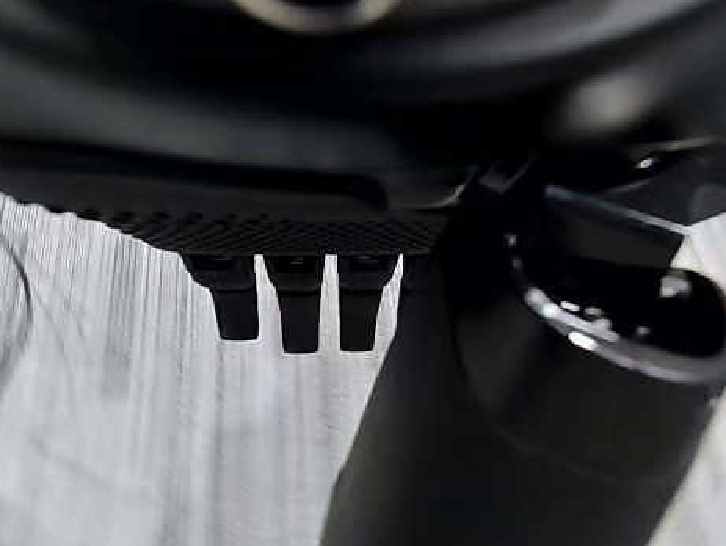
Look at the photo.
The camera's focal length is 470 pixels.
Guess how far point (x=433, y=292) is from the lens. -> 7.4 cm
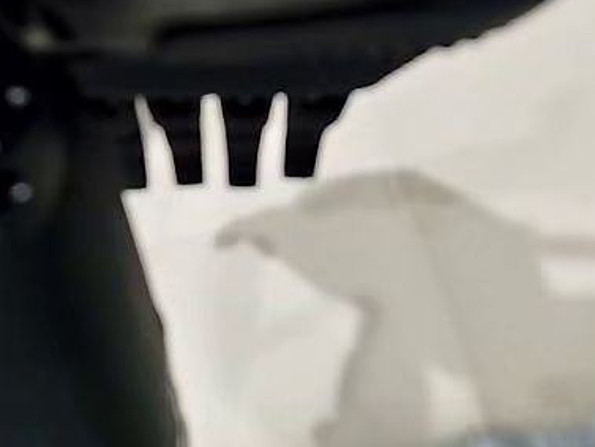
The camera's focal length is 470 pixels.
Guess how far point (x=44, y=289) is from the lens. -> 6.3 cm
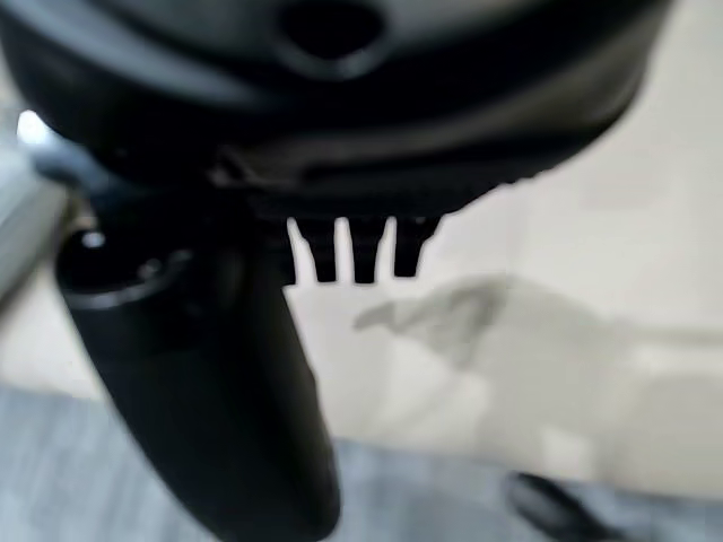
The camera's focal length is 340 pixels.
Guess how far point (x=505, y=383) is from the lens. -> 20.3 cm
